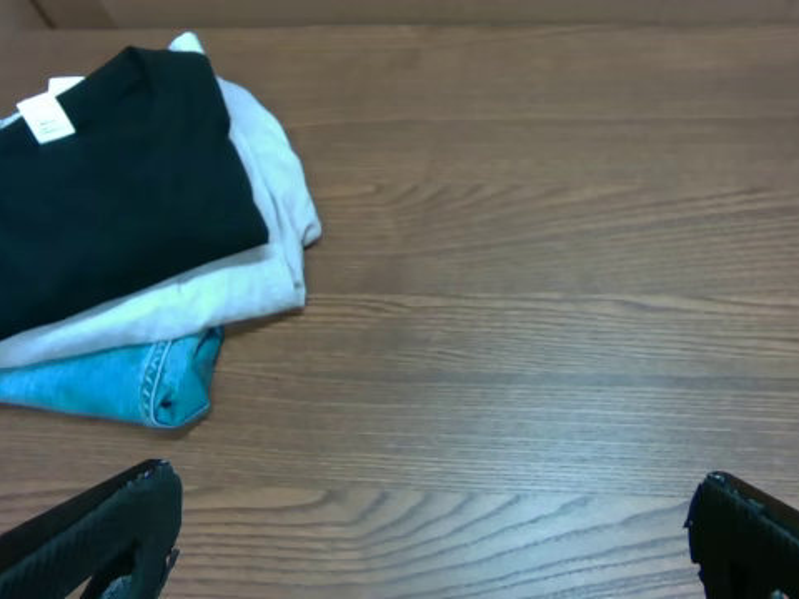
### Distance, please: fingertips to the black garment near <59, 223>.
38.8 cm.

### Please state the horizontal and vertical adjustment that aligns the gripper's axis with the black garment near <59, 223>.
Left 26.2 cm; down 4.3 cm.

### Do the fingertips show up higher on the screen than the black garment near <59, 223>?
No.

